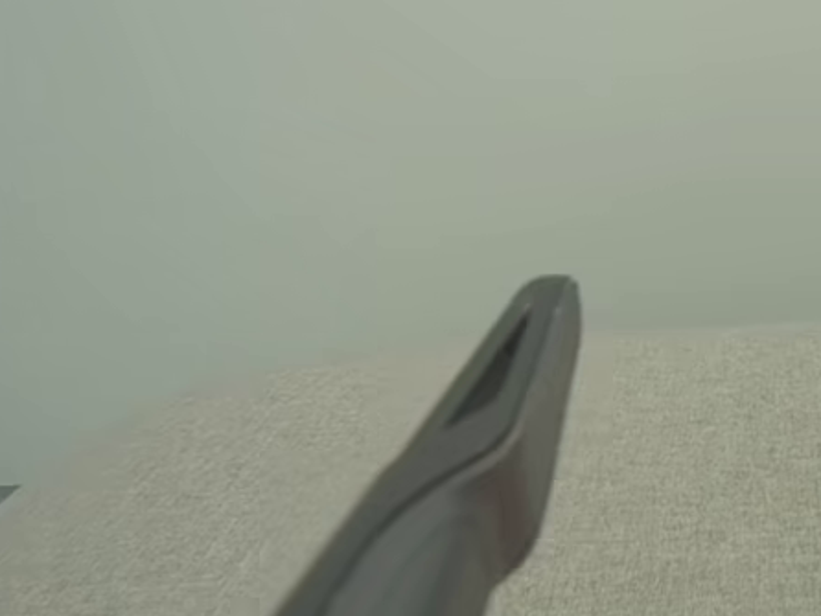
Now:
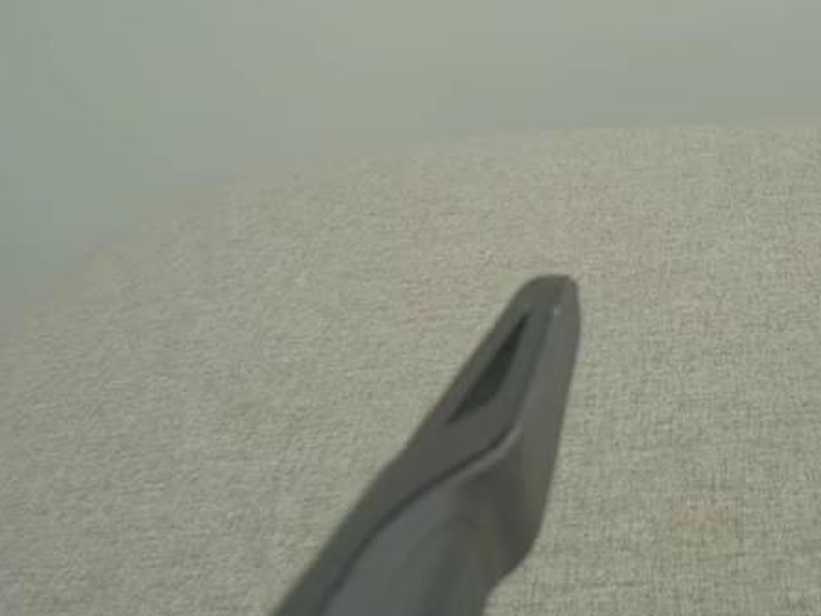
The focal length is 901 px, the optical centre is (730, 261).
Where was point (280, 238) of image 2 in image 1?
[235, 495]
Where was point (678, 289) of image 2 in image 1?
[681, 611]
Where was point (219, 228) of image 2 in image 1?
[173, 476]
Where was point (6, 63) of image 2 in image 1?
[12, 227]
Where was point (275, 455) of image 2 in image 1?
out of view
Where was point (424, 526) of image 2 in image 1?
on the gripper
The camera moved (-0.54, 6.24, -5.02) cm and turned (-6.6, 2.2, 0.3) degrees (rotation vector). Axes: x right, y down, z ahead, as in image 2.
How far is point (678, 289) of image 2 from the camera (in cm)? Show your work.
Same point in image 1: (681, 611)
Lens distortion: small
Corrected for the turn = (681, 611) rotated by (6.6, -2.2, -0.3) degrees = (650, 497)
Parallax in y = 497 - 289 = 208 px
Pixels from centre = 497 - 261 = 236 px
Depth = (focal length * move down - pixels from centre * move ahead) / parallax = (901 * 6.24 - 236 * (-5.02)) / 208 = (5622.24 - (-1184.72)) / 208 = 6806.96 / 208 = 32.7 cm
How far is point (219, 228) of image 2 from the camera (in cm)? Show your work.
Same point in image 1: (173, 476)
Lens distortion: too large to triangulate
Estimated depth: about 41.0 cm
